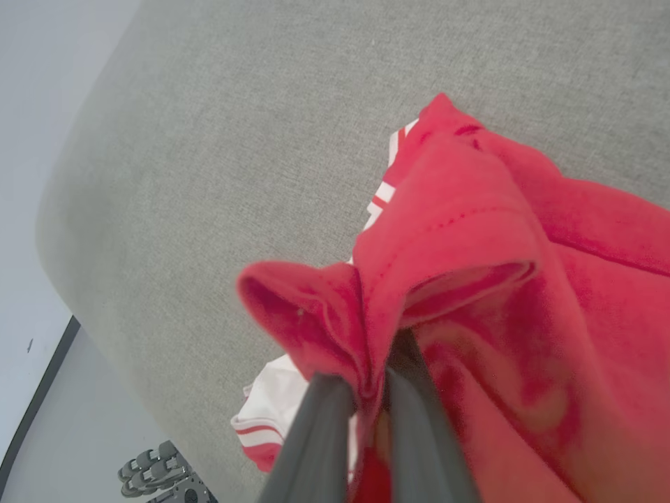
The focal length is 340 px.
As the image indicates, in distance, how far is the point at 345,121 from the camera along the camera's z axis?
0.195m

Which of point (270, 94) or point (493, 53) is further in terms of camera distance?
point (270, 94)

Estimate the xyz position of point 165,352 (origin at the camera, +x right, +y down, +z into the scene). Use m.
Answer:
(-0.117, 0.070, 0.247)

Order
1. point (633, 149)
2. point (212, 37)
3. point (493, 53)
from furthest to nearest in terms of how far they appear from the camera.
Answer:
point (212, 37), point (493, 53), point (633, 149)

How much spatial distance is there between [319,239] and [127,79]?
1.059ft

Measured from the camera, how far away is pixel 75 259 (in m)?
0.335

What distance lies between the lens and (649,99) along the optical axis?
0.125 meters

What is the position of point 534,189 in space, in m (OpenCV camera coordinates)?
(0.076, -0.023, 0.125)

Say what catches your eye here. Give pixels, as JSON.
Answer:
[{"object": "garment", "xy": [544, 279]}]

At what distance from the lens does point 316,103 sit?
0.210 m

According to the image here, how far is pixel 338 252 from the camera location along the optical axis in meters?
0.178

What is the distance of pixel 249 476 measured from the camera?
0.195 metres

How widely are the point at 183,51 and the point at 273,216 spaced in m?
0.219

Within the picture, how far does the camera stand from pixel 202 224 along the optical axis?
0.785ft

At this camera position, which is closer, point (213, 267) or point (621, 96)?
point (621, 96)

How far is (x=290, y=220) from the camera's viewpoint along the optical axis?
19.9 centimetres

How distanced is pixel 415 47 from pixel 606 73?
9.5 cm

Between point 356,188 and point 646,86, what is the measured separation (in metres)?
0.132
